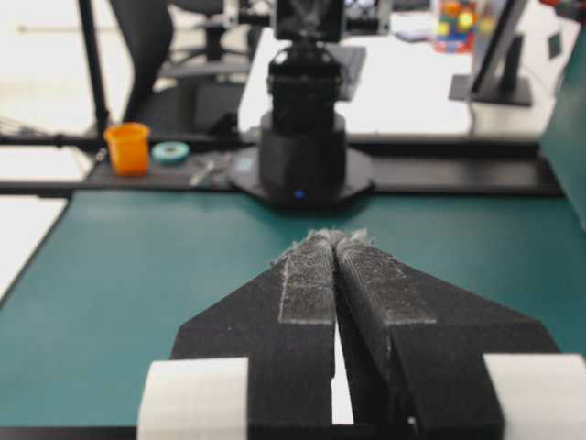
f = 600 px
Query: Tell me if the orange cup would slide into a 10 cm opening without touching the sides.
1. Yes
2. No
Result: 1.
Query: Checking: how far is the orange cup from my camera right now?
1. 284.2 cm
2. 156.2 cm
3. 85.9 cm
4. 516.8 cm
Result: 3.
